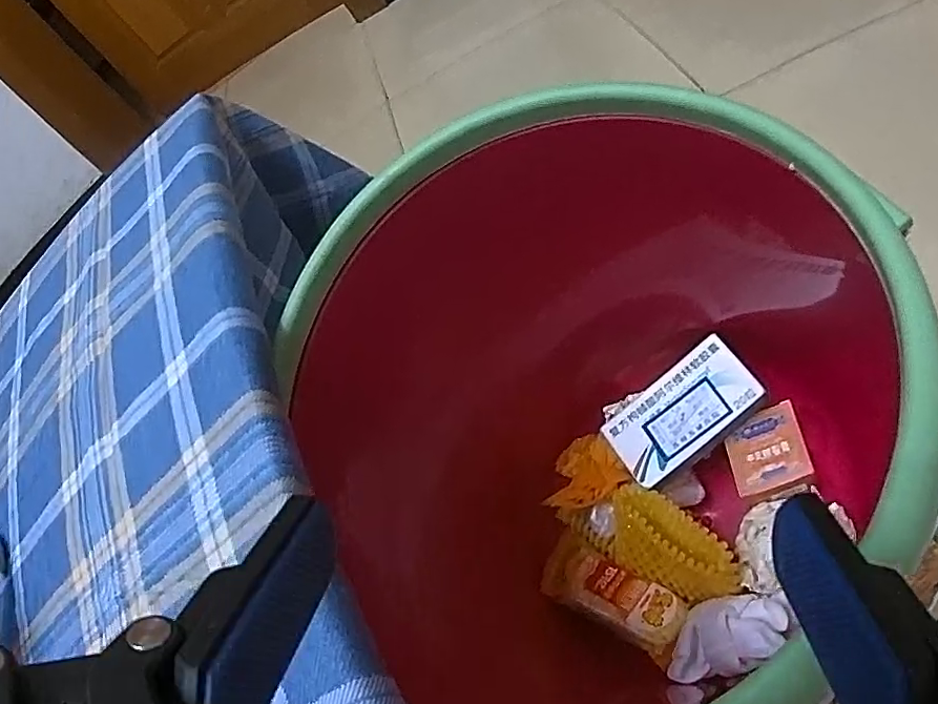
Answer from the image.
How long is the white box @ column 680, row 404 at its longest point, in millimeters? about 89 millimeters
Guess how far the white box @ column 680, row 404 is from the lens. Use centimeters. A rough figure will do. about 36 centimeters
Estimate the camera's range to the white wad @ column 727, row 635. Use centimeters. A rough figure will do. about 31 centimeters
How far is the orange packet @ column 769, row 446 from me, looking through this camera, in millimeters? about 348 millimeters
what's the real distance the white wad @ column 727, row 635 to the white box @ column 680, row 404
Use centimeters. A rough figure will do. about 13 centimeters
